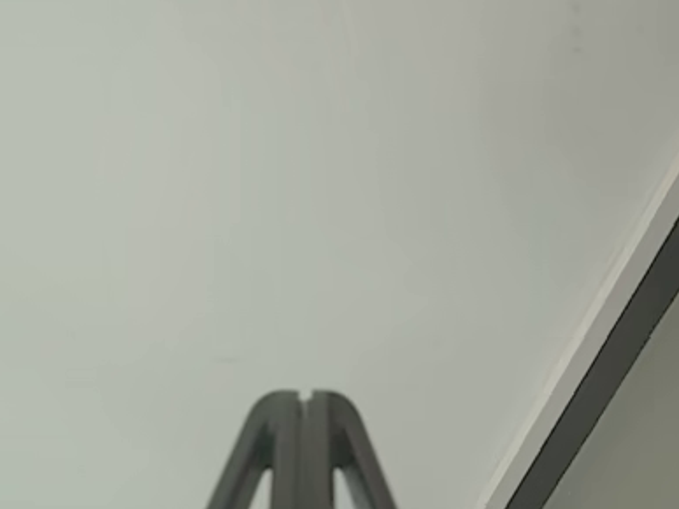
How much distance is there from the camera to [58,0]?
0.64 m

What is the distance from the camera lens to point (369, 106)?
697 mm

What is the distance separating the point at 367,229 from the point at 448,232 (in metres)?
0.07

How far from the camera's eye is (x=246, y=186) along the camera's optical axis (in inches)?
28.00

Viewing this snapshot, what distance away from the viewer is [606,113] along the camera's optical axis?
72.7 cm

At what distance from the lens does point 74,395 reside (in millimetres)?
772

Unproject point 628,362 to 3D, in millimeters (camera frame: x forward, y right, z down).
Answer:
(830, 279, 104)

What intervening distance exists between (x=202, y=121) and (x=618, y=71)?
0.33 metres

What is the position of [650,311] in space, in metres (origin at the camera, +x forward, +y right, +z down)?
(0.807, 0.288, 0.053)

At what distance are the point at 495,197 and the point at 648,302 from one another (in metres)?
0.19

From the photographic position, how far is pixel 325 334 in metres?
0.78

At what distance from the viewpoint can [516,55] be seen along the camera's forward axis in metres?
0.70

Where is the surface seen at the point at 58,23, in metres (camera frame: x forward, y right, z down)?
(0.641, -0.205, -0.167)

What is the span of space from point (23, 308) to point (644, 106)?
1.794 feet

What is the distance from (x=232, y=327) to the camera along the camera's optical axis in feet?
2.51

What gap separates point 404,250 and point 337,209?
71 mm

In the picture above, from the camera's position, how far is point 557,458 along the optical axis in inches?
34.26

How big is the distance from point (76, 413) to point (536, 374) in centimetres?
43.8
